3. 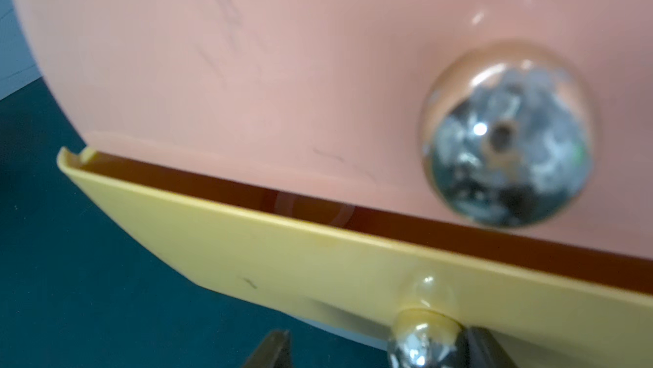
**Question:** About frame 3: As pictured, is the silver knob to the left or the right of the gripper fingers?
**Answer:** Right

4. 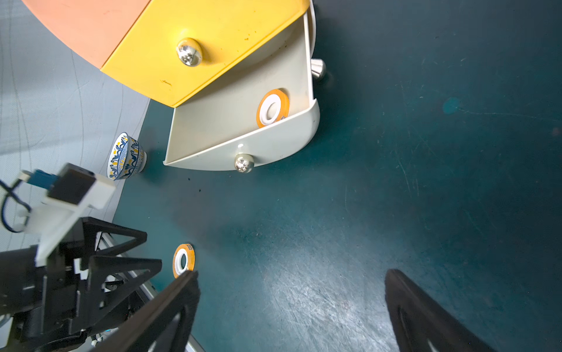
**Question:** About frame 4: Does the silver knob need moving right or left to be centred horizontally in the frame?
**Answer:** Right

